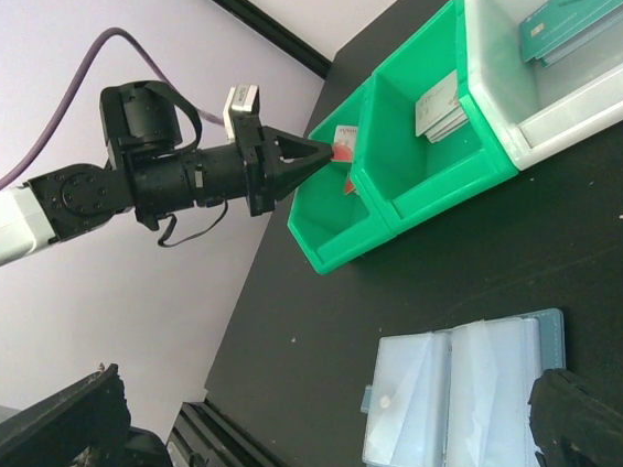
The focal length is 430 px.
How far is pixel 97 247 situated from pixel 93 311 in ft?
0.341

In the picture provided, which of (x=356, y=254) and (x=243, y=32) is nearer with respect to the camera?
(x=356, y=254)

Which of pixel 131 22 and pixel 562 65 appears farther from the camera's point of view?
pixel 131 22

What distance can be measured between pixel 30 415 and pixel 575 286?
275mm

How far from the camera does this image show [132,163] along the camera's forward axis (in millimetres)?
410

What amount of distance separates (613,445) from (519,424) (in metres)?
0.199

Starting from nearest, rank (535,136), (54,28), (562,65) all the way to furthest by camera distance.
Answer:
(535,136)
(562,65)
(54,28)

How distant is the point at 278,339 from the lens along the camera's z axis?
0.552 meters

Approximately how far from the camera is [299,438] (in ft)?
1.382

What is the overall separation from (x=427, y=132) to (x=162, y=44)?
23.16 inches

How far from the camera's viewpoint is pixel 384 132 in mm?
418

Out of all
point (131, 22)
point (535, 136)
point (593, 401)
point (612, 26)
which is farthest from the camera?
point (131, 22)

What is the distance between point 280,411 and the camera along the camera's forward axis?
0.472 meters

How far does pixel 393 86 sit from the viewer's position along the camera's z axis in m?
0.455

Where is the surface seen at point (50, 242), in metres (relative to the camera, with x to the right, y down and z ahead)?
(-0.230, 0.008, 0.379)

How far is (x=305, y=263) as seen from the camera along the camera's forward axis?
1.911 ft

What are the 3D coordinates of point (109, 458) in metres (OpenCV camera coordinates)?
(-0.041, 0.046, 0.086)

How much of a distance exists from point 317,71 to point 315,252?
0.603 metres

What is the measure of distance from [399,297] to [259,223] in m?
0.502

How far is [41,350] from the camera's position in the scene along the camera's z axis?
655 millimetres

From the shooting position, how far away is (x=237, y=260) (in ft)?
2.687

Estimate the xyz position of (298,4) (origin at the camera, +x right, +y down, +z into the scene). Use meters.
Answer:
(-0.025, -0.437, 0.832)

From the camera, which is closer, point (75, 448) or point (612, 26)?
point (75, 448)
